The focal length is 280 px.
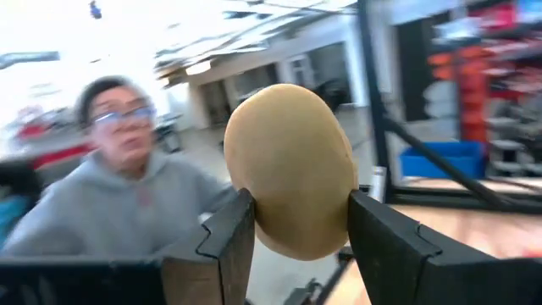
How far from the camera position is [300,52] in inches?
188.23

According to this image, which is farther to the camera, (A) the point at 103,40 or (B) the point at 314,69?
(B) the point at 314,69

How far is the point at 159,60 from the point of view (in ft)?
14.767

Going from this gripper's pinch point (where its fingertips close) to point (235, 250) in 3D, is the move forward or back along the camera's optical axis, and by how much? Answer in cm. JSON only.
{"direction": "back", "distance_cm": 3.7}

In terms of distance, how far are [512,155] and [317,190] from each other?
7.574 ft

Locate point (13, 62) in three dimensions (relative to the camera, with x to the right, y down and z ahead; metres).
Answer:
(-3.327, -1.180, 3.485)

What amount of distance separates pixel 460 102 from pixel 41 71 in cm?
490.2

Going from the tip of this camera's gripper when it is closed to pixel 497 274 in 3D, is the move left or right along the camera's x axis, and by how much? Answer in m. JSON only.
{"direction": "right", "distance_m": 0.024}

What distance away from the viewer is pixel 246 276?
8.6cm

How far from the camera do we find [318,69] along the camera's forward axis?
475.9 cm

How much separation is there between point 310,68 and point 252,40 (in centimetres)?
114.5

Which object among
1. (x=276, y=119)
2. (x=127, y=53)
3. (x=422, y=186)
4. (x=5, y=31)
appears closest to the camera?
(x=276, y=119)

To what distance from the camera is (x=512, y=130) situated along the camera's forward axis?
5.772 feet

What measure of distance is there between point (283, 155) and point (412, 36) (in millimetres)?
3783

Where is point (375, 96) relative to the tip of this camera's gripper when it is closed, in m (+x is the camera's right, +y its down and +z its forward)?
(0.239, -0.158, 0.549)

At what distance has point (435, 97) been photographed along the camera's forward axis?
2.318 meters

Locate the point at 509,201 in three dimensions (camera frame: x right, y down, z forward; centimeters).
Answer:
(50.2, 10.0, 57.3)

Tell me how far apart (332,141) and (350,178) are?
16 millimetres

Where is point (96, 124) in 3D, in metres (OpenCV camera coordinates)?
(-0.381, -0.063, 0.590)

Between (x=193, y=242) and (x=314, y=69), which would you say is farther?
(x=314, y=69)

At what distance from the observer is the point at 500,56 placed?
181.9 centimetres

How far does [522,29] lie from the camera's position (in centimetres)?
169.1

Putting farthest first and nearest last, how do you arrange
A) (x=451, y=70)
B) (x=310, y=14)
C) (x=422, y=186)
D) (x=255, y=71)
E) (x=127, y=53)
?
(x=255, y=71)
(x=310, y=14)
(x=127, y=53)
(x=451, y=70)
(x=422, y=186)

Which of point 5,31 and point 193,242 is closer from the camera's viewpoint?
point 193,242

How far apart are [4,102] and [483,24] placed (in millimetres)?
5096

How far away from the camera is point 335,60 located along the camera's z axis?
4644mm

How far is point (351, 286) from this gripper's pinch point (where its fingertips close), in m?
0.457
